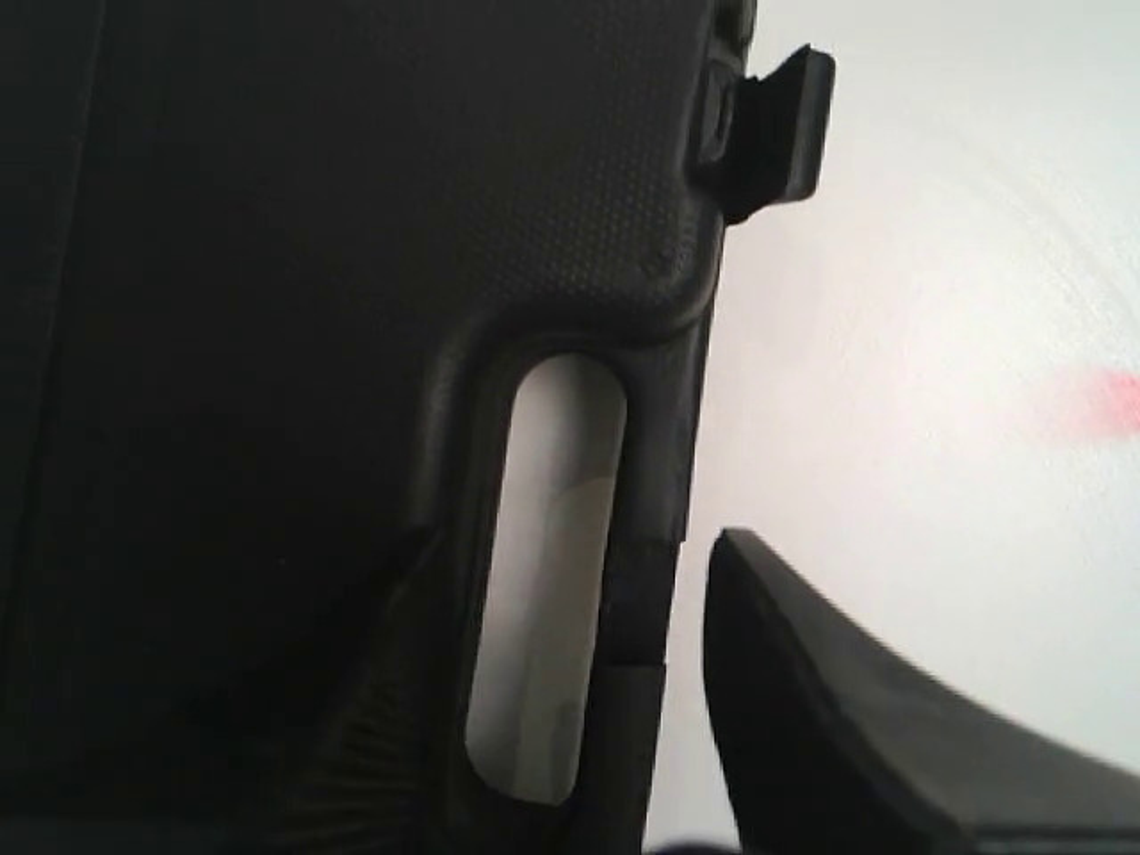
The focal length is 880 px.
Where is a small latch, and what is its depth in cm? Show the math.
Position in the image: (766, 125)
Edge pixels: (704, 126), (824, 143)
Size in pixels = sqrt((824 - 704)^2 + (143 - 126)^2) = 121 px
Actual size: about 2.1 cm
Distance from the camera = focal length * actual size / size in pixels = 880 * 2.1 / 121 = 15.3 cm
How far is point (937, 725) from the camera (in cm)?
7.0
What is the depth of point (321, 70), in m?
0.152
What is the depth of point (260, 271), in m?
0.153
